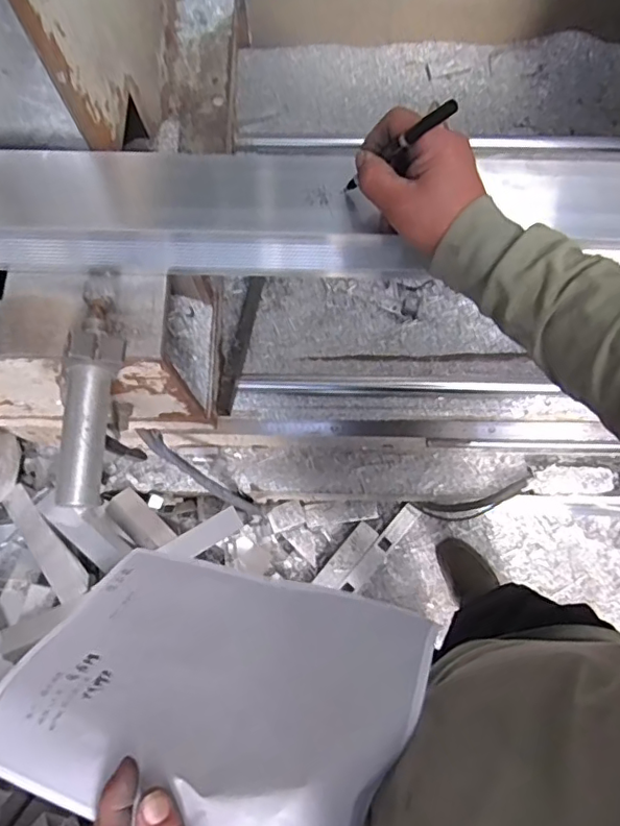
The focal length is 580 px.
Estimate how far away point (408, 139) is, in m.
0.453
